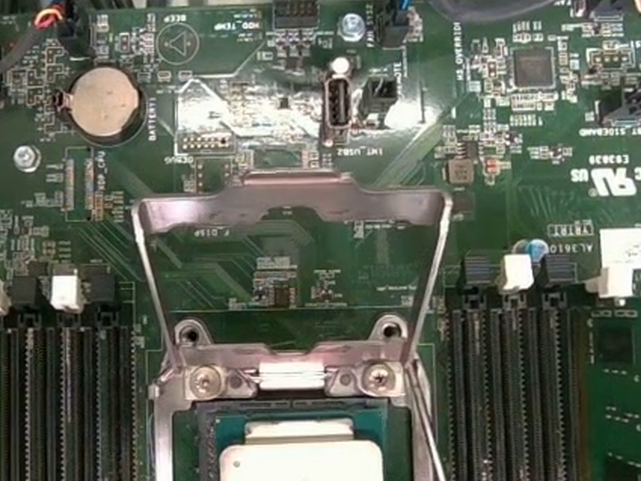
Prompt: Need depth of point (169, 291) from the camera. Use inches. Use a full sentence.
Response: The depth of point (169, 291) is 6.5 inches.

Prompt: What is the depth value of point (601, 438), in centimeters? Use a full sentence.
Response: The estimated depth of point (601, 438) from the camera is 15.6 centimeters.

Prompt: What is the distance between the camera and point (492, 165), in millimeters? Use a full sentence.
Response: The camera is separated from point (492, 165) by 175 millimeters.

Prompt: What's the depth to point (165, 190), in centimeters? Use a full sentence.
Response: The range from the camera to point (165, 190) is 16.9 centimeters.

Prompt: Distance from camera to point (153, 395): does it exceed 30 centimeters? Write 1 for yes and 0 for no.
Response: 0

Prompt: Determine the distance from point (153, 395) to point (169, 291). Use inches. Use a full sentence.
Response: The real-world distance between point (153, 395) and point (169, 291) is approximately 1.1 inches.

